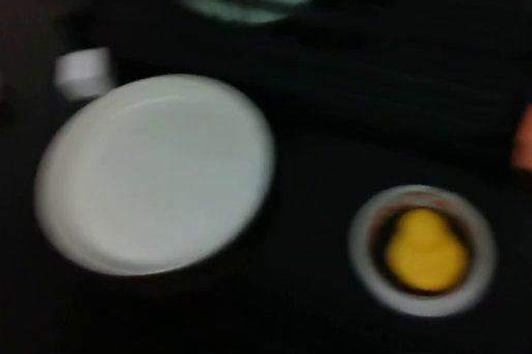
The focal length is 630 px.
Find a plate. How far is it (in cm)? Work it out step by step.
Location: (156, 171)
Opposite edges: (49, 241), (263, 116)
Size in the image = √((263 - 49)² + (241 - 116)²) = 248 px
Real size ≈ 19.8 cm
Depth = focal length × real size / size in the image = 630 × 19.8 / 248 = 50.3 cm
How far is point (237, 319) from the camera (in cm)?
45.3
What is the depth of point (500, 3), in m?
0.558
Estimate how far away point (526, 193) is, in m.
0.464
